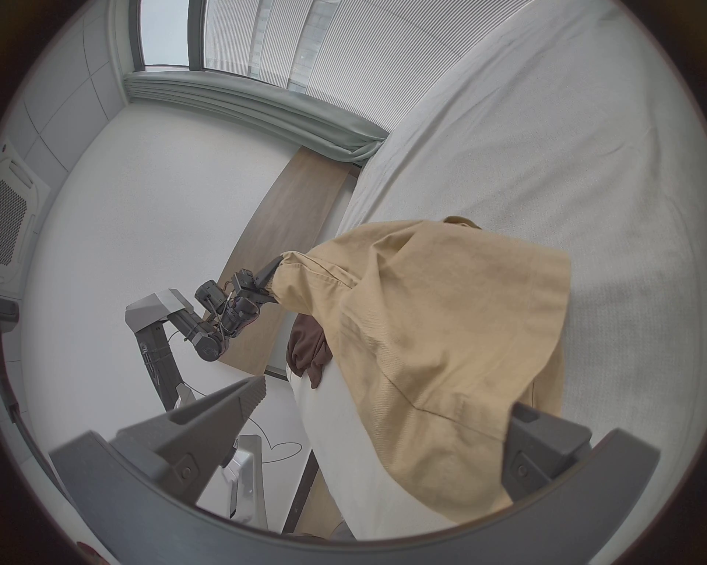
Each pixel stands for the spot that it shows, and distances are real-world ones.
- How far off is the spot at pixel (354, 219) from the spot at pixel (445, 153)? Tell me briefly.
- Best guess: 52.5 centimeters.
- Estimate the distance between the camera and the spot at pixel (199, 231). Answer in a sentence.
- I'd estimate 86.6 centimeters.
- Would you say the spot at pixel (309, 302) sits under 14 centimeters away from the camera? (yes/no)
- no
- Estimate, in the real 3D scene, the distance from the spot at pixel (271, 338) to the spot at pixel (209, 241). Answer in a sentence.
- My estimate is 63.3 centimeters.
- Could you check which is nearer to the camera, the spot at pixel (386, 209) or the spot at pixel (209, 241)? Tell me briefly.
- Going with the spot at pixel (386, 209).
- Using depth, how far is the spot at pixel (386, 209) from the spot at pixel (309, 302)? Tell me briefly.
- Best guess: 35.0 centimeters.
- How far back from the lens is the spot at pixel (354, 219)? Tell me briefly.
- About 80.4 centimeters from the camera.
